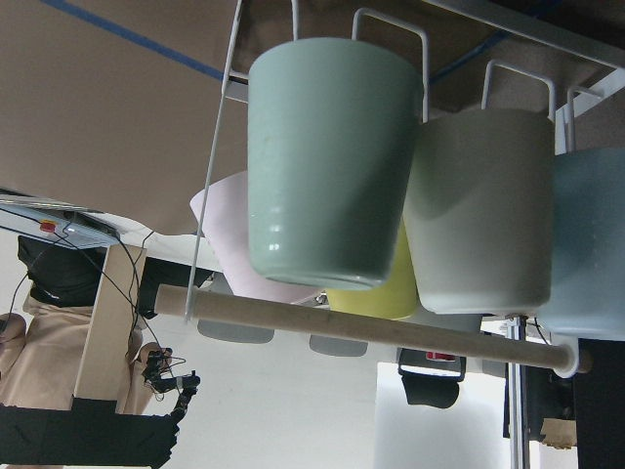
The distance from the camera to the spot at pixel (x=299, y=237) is 16.1 centimetres.
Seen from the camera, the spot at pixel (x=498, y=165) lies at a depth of 19.2 centimetres.
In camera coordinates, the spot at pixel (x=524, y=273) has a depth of 18.9 centimetres.
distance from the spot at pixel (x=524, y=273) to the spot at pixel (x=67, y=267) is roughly 145.9 centimetres
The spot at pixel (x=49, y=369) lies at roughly 148.9 centimetres from the camera.
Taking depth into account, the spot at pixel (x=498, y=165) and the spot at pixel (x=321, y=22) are 14.2 centimetres apart.
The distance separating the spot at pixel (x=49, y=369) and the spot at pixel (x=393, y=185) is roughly 165.7 centimetres.
